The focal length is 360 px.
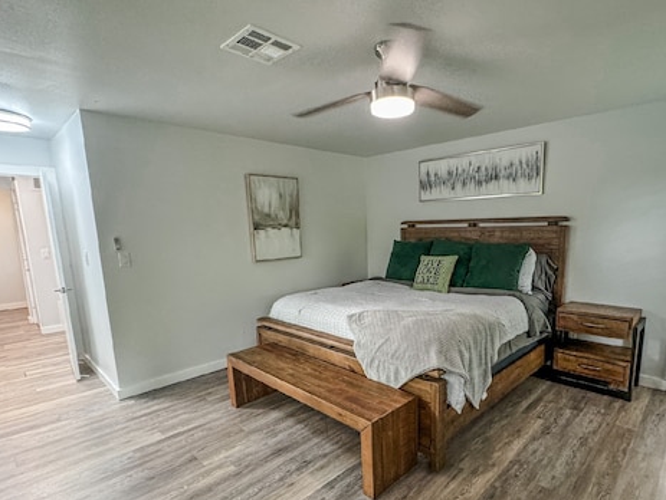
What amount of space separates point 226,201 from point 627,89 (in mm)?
3572

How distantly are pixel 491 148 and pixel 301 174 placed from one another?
219cm

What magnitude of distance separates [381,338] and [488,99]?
6.57 ft

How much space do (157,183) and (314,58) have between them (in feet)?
6.70

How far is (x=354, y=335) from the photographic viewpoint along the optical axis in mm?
2516

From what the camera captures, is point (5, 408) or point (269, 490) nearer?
point (269, 490)

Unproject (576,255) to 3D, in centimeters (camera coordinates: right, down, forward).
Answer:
(235, 5, 316)

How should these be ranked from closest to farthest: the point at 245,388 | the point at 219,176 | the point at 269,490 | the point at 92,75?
the point at 269,490 → the point at 92,75 → the point at 245,388 → the point at 219,176

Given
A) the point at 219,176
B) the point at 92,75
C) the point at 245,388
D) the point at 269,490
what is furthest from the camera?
the point at 219,176

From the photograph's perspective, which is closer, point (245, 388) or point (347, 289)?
point (245, 388)

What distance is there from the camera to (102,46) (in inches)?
83.9

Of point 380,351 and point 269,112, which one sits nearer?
point 380,351

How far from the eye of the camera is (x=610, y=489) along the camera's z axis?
1640 millimetres

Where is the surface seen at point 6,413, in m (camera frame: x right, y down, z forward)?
(-2.65, 1.38, 3.20)

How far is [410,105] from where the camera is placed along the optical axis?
2.07 meters

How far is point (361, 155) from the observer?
5053 mm

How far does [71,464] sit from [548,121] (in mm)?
4629

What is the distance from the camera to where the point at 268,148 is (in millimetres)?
4196

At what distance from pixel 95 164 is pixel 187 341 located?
170 centimetres

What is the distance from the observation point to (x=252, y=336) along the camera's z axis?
411 centimetres

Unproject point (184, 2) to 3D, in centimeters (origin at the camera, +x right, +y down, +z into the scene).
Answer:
(-59, -101, 170)

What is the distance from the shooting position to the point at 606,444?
2002mm

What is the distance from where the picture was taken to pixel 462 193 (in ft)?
13.2
